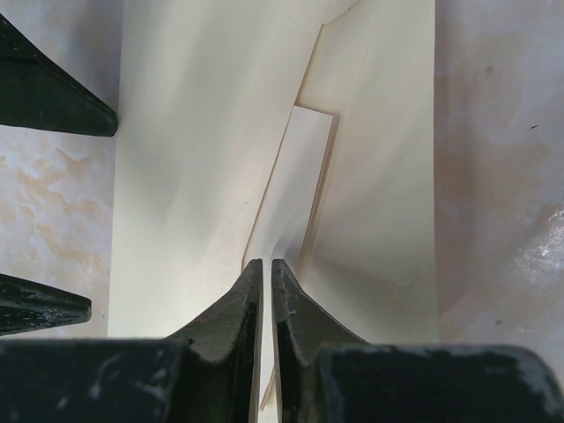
(1) If you measured straight from the point at (x=500, y=149) to the point at (x=446, y=159) with a ruler, what would you get?
Solution: 0.016 m.
(2) Report the depth value at the point at (x=254, y=321).
Solution: 0.086 m.
(3) Report the point-to-point distance between the point at (x=254, y=321) and the point at (x=87, y=81).
Solution: 0.162 m.
(4) How far is the point at (x=520, y=114) from where the picture was taken?
Solution: 0.112 m.
(5) How far back from the lens is the point at (x=47, y=245)?
Solution: 0.238 m.
(6) The point at (x=520, y=114) to the point at (x=109, y=288), how far?
Solution: 0.214 m.
(7) farther from camera: the point at (x=109, y=288) than the point at (x=446, y=159)? True or false?
Solution: True.
